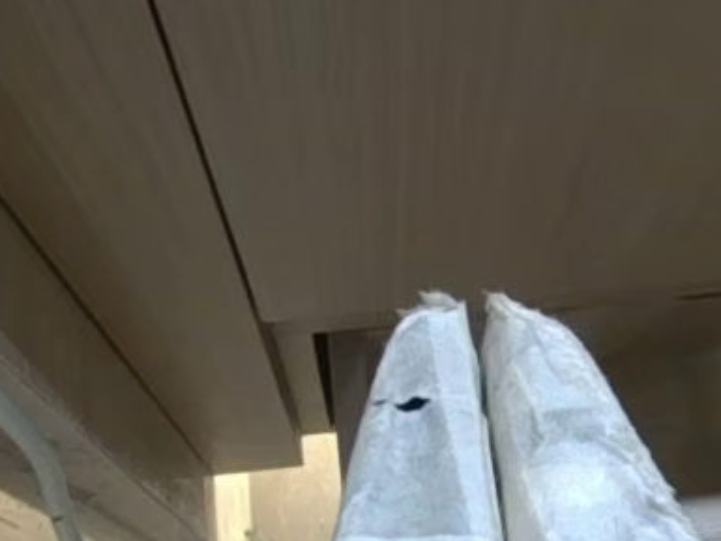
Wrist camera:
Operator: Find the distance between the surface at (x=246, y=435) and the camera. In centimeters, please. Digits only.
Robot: 64.9
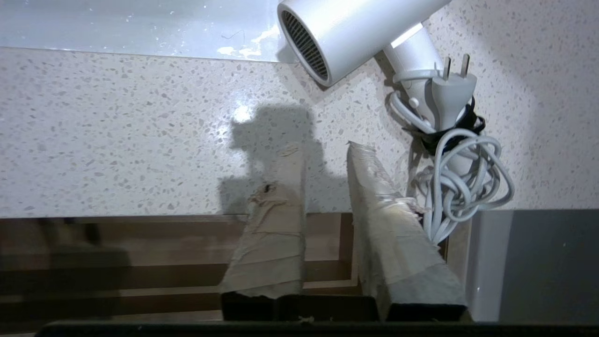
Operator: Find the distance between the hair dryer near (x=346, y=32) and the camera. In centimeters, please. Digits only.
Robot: 20.3
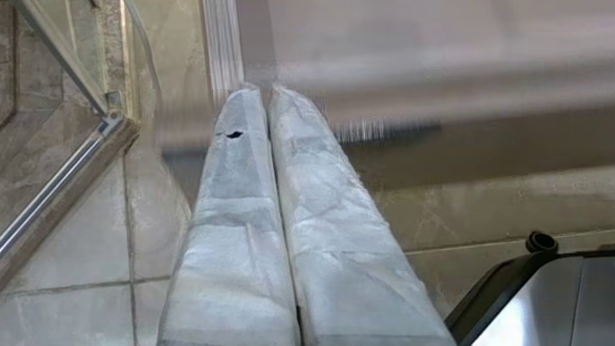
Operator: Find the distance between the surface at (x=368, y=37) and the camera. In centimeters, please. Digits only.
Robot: 41.7
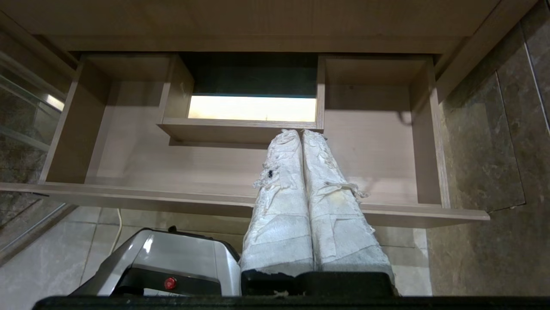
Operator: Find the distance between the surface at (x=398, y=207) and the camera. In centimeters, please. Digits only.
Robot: 49.1
